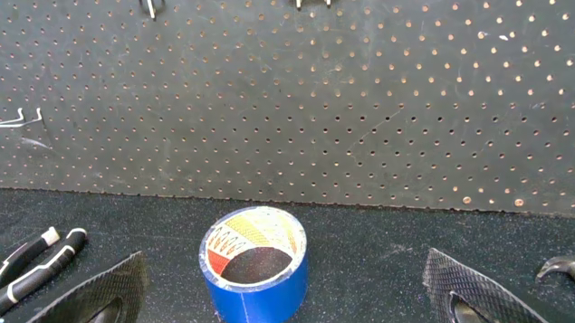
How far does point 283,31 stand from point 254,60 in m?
0.041

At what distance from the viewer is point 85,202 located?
0.390 metres

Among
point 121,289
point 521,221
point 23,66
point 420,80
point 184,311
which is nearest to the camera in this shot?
point 121,289

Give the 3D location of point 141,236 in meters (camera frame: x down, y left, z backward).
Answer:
(0.084, 0.162, -0.327)

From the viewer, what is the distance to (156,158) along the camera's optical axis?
370 millimetres

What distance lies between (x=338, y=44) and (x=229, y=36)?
11.0 cm

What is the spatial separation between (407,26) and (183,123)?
0.256m

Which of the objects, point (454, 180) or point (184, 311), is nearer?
point (184, 311)

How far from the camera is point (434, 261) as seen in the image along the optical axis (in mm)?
94

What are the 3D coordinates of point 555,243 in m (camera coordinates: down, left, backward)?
(0.078, -0.254, -0.279)

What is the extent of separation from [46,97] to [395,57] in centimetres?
41.0

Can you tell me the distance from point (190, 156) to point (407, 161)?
0.250 m

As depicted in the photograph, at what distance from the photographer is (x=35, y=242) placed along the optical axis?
0.311 m

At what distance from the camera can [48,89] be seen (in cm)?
36.0

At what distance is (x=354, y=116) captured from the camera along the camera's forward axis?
0.309m

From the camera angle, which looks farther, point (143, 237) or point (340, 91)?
point (143, 237)

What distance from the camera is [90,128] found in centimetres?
37.1

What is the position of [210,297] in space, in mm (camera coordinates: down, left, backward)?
(118, 67, -255)

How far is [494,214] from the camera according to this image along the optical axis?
1.042 ft

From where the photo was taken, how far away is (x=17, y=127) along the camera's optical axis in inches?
15.26

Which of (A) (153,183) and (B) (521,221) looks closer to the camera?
(B) (521,221)

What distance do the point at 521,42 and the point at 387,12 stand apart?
12.1 centimetres

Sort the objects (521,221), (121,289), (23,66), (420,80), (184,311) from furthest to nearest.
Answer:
(23,66), (521,221), (420,80), (184,311), (121,289)
